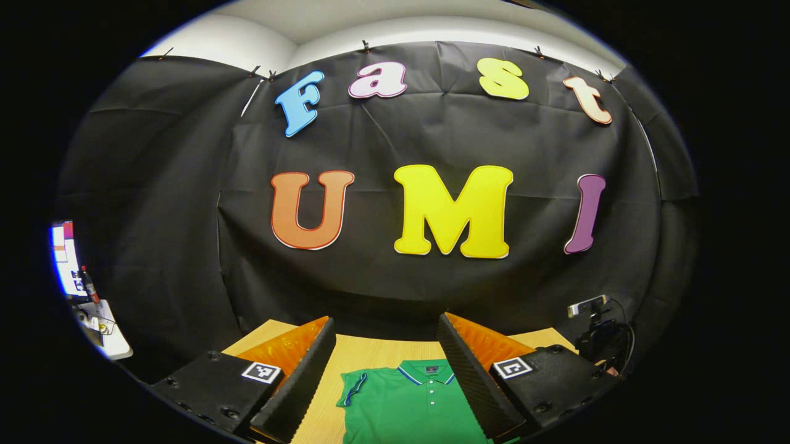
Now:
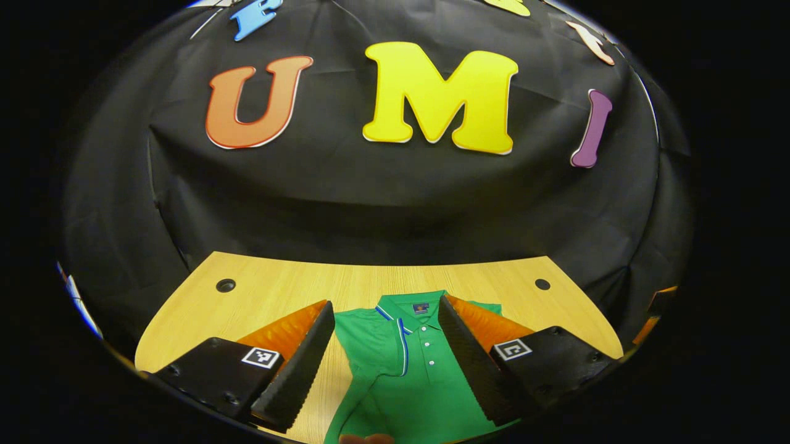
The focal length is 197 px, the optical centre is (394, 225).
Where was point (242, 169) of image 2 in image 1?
[303, 262]
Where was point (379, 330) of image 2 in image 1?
[395, 382]
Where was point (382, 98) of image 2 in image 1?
[408, 219]
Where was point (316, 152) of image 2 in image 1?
[362, 261]
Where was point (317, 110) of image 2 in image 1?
[362, 230]
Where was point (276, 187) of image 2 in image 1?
[330, 280]
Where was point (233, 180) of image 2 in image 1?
[294, 268]
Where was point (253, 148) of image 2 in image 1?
[312, 251]
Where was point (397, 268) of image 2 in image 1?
[417, 341]
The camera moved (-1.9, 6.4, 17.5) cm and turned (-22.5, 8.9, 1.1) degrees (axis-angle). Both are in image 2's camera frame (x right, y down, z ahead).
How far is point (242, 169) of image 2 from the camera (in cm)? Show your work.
Match in image 1: (303, 262)
Lens distortion: too large to triangulate
Estimated depth ≈ 32.3 cm
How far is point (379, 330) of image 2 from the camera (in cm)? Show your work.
Match in image 1: (395, 382)
Lens distortion: too large to triangulate
Estimated depth ≈ 29.7 cm
